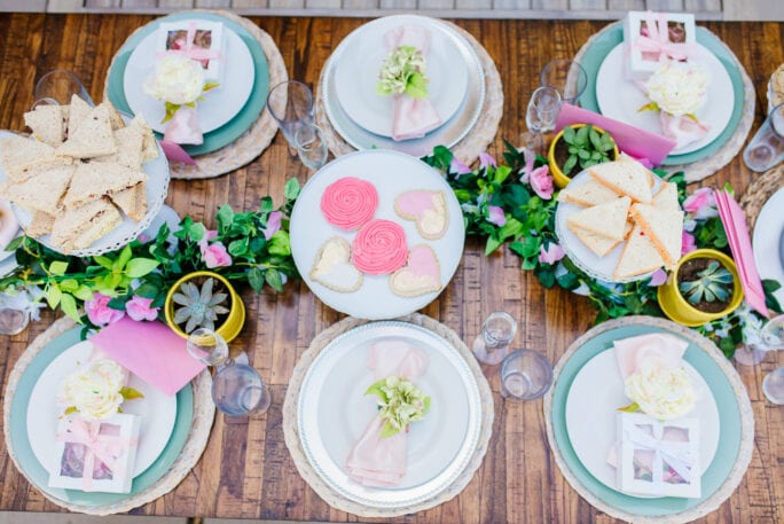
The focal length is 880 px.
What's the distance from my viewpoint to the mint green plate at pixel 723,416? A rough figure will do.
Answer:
The range from the camera to the mint green plate at pixel 723,416 is 1.6 metres.
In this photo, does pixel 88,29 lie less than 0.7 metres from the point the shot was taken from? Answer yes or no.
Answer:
no
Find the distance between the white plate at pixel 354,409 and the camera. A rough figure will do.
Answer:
The depth of the white plate at pixel 354,409 is 1.6 metres.
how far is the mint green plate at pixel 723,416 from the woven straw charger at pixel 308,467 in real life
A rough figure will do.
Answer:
The real-world distance between the woven straw charger at pixel 308,467 and the mint green plate at pixel 723,416 is approximately 0.7 metres.
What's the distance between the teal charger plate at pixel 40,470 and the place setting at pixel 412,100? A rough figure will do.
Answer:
The real-world distance between the teal charger plate at pixel 40,470 and the place setting at pixel 412,100 is approximately 1.0 metres.
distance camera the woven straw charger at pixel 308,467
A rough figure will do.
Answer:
Measured from the camera, the woven straw charger at pixel 308,467 is 1.6 metres away.
